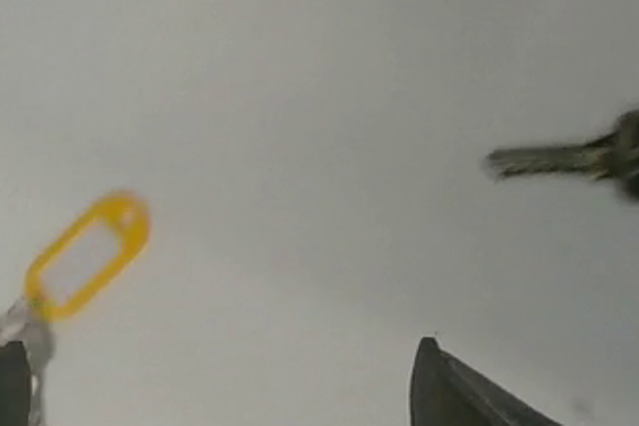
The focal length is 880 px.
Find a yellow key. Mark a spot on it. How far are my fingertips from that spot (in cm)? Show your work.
Where the fingertips would meet: at (216, 373), depth ≈ 14.9 cm
Yellow key: at (102, 243), depth ≈ 28.4 cm
Ahead = object depth − fingertip depth = 28.4 − 14.9 = 13.5 cm
Right of the fingertips ≈ -3.9 cm
Down from the fingertips ≈ -2.7 cm
Total distance = √(ahead² + right² + down²) = √(13.5² + (-3.9)² + (-2.7)²) = 14.3 cm
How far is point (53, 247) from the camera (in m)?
0.290
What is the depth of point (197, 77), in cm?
27.8
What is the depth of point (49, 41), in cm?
29.7
